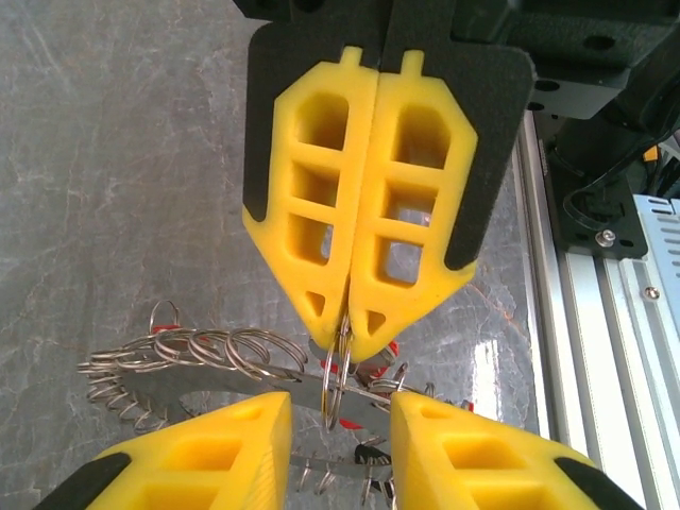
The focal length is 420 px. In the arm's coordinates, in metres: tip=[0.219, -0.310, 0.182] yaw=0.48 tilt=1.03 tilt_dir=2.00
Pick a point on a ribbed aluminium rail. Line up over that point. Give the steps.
Ribbed aluminium rail: pixel (594, 319)
Where the gripper would land: (319, 478)
Gap right in the image ≈ 0.197 m
Gap up in the image ≈ 0.103 m
Image right, in the arm's axes = (cos(yaw), sin(yaw)) = (cos(0.48), sin(0.48)) = (0.887, 0.462)
Image up, in the arm's axes = (-sin(yaw), cos(yaw)) = (-0.462, 0.887)
Move = gap right * image right + gap up * image up = 0.197 * (0.887, 0.462) + 0.103 * (-0.462, 0.887) = (0.127, 0.182) m
New position = tip + move = (0.219, -0.310) + (0.127, 0.182) = (0.346, -0.128) m
Length of the move = sqrt(0.127^2 + 0.182^2) = 0.222 m
Lined up already (within 0.02 m)? 0.222 >= 0.02, so no
